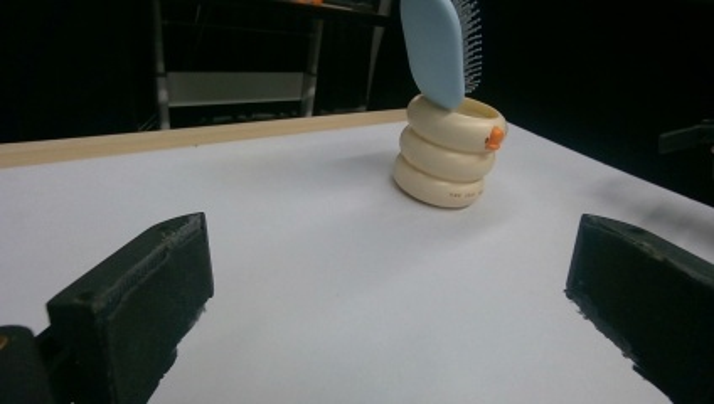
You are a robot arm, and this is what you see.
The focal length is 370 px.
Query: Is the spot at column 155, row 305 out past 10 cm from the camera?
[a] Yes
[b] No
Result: [b] No
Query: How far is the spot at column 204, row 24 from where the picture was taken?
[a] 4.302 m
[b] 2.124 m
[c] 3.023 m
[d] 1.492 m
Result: [d] 1.492 m
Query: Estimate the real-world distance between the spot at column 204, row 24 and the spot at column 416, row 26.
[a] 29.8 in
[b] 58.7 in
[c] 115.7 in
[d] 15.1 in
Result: [b] 58.7 in
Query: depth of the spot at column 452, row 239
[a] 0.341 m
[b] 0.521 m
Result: [a] 0.341 m
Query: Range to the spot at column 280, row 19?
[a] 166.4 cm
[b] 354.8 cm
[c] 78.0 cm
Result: [a] 166.4 cm
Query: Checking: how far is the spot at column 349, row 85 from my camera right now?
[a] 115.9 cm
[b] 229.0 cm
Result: [b] 229.0 cm
